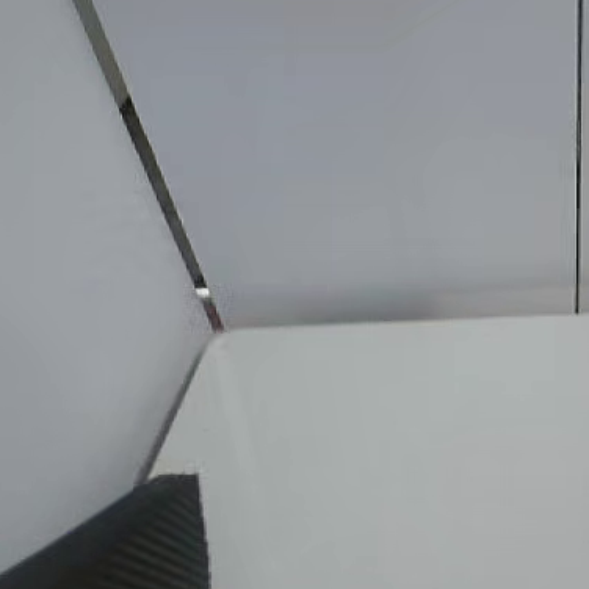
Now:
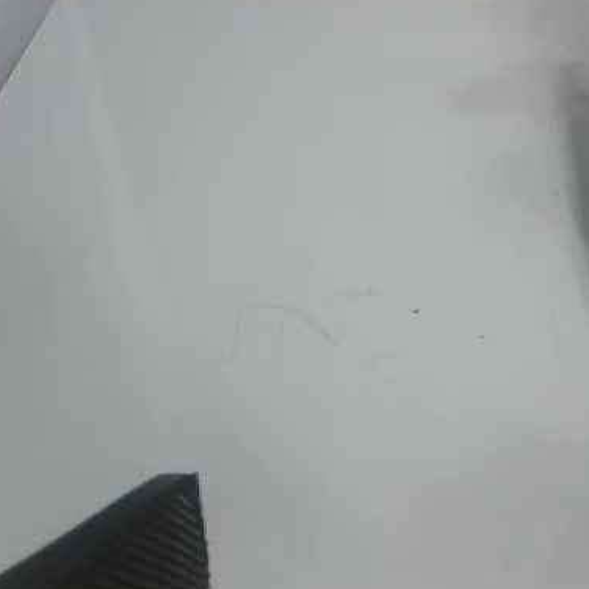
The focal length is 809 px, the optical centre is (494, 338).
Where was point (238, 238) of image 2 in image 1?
[318, 402]
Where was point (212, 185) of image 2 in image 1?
[296, 353]
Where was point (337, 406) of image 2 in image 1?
[401, 559]
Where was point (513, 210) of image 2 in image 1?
[555, 375]
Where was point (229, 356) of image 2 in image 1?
[309, 511]
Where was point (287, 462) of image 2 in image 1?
out of view
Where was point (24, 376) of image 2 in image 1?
hidden
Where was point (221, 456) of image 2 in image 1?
out of view
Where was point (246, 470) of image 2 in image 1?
out of view
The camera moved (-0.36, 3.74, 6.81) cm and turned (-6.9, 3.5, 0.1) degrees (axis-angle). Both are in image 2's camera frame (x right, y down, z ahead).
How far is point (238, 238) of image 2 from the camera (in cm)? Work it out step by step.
In image 1: (318, 402)
Lens distortion: small
Without the rotation = (318, 402) rotated by (6.9, -3.5, -0.1) degrees = (266, 305)
Shift in y = 305 − 238 = 67 px
Pixels from centre = 305 − 338 = -33 px
Depth = (focal length × move down − pixels from centre × move ahead) ÷ shift = (809 × 3.74 − (-33) × 6.81) ÷ 67 = (3025.66 − (-224.73)) ÷ 67 = 3250.39 ÷ 67 = 48.5 cm
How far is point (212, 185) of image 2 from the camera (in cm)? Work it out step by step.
In image 1: (296, 353)
Lens distortion: small
Without the rotation = (296, 353) rotated by (6.9, -3.5, -0.1) degrees = (241, 255)
Shift in y = 255 − 185 = 70 px
Pixels from centre = 255 − 338 = -83 px
Depth = (focal length × move down − pixels from centre × move ahead) ÷ shift = (809 × 3.74 − (-83) × 6.81) ÷ 70 = (3025.66 − (-565.23)) ÷ 70 = 3590.89 ÷ 70 = 51.3 cm
